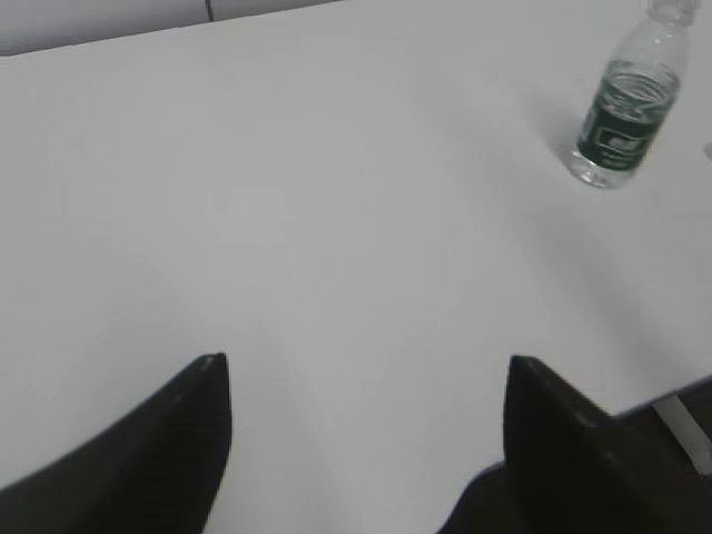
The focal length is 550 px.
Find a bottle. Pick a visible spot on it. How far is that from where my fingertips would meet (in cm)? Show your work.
Where the fingertips would meet: pixel (366, 392), depth ≈ 12.0 cm
Bottle: pixel (625, 106), depth ≈ 45.2 cm
Forward = object depth - fingertip depth = 45.2 - 12.0 = 33.2 cm
Right of the fingertips ≈ 21.8 cm
Down from the fingertips ≈ -14.8 cm
Distance = √(forward² + right² + down²) = √(33.2² + 21.8² + (-14.8)²) = 42.4 cm
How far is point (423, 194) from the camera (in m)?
0.50
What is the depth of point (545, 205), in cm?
49.6
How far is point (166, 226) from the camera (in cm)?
46.3
